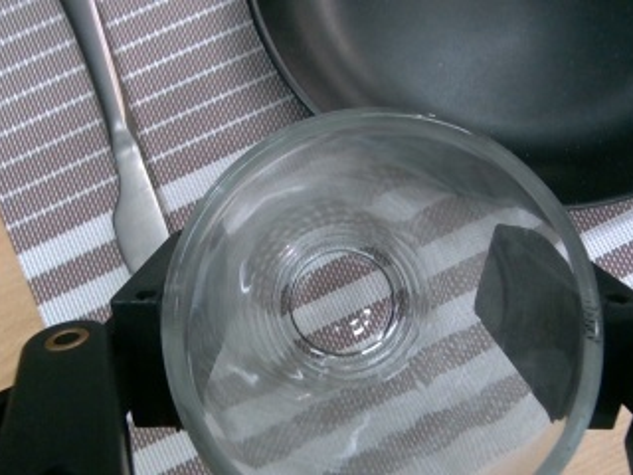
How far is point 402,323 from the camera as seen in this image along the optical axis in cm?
15.5

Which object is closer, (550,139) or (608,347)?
(608,347)

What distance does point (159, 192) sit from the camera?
0.174 m

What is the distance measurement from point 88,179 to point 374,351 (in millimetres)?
133

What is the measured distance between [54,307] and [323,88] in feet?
0.446

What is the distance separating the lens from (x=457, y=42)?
0.571 feet

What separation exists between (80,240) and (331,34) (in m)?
0.130

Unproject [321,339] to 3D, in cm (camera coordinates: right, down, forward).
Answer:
(0.2, 3.8, 16.2)

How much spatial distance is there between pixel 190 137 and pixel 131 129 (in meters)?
0.024

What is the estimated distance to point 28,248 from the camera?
17.3 cm

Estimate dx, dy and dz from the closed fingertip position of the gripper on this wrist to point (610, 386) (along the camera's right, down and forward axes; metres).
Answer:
(0.042, 0.019, -0.038)

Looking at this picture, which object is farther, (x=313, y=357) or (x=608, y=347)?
(x=313, y=357)

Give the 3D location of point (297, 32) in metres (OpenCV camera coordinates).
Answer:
(-0.007, -0.078, 0.163)

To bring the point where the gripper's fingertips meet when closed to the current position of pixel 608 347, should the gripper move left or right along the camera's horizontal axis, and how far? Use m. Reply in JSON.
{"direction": "right", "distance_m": 0.041}

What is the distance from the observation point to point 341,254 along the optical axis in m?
0.164

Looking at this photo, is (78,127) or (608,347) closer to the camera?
(608,347)

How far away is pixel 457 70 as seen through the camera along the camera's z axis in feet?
0.566

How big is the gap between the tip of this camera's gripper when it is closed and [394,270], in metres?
0.051

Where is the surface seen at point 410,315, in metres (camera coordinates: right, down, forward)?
(0.033, 0.028, 0.153)

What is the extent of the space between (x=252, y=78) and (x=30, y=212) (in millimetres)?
106

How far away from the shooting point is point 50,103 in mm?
179

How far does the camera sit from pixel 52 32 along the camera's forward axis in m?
0.182

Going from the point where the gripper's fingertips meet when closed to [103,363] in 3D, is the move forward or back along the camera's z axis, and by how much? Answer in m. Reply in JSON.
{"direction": "back", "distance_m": 0.050}

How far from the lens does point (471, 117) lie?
0.559ft

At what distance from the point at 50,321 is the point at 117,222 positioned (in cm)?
4.7
